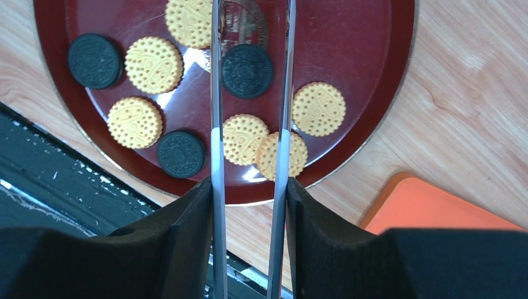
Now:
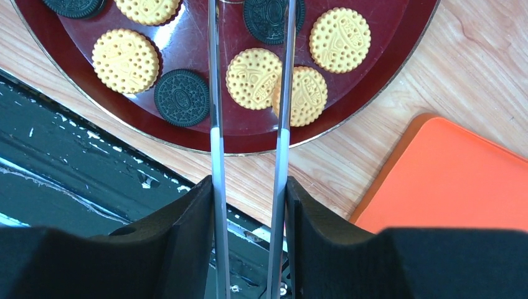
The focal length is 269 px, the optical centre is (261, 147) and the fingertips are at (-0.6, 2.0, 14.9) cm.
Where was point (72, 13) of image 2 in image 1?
[95, 85]
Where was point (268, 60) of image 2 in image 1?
[254, 125]
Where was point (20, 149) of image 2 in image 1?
[45, 188]
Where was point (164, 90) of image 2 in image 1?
[165, 147]
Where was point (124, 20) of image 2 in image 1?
[135, 90]
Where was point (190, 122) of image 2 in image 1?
[186, 174]
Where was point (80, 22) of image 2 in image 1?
[100, 92]
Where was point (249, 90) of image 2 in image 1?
[238, 149]
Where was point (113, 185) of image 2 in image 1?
[119, 223]
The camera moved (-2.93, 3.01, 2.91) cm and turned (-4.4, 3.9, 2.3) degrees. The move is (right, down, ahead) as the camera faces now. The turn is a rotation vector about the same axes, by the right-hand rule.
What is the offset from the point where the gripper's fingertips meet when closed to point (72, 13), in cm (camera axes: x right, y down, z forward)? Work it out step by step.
Same point in image 1: (95, 85)
Lens distortion: small
Corrected for the turn = (95, 85) rotated by (4.4, -3.9, -2.3) degrees = (62, 67)
Disparity in y = 67 - 13 = 54 px
Pixels from centre = 67 - 147 = -80 px
Depth = (focal length · move down - pixels from centre · move ahead) / disparity = (269 · 3.01 - (-80) · 2.91) / 54 = (809.69 - (-232.8)) / 54 = 1042.49 / 54 = 19.3 cm
Right of the camera ≈ -13.8 cm
Down from the camera ≈ -9.8 cm
Offset = (right, down, depth) - fingertips = (-13.8, -9.8, 19.3) - (-0.6, 2.0, 14.9) = (-13.2, -11.8, 4.4) cm
Between the fingers? no
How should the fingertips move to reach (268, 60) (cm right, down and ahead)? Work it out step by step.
Same point in image 1: (254, 125)
Lens distortion: small
Corrected for the turn = (254, 125) rotated by (4.4, -3.9, -2.3) degrees = (234, 105)
Disparity in y = 105 - 60 = 45 px
Pixels from centre = 105 - 147 = -42 px
Depth = (focal length · move down - pixels from centre · move ahead) / disparity = (269 · 3.01 - (-42) · 2.91) / 45 = (809.69 - (-122.22)) / 45 = 931.91 / 45 = 20.7 cm
Right of the camera = (x - centre x) · depth / focal length = (268 - 261) · 20.7 / 269 = 0.5 cm
Down from the camera = (y - centre y) · depth / focal length = (60 - 147) · 20.7 / 269 = -6.7 cm
Offset = (right, down, depth) - fingertips = (0.5, -6.7, 20.7) - (-0.6, 2.0, 14.9) = (1.1, -8.7, 5.8) cm
Between the fingers? no
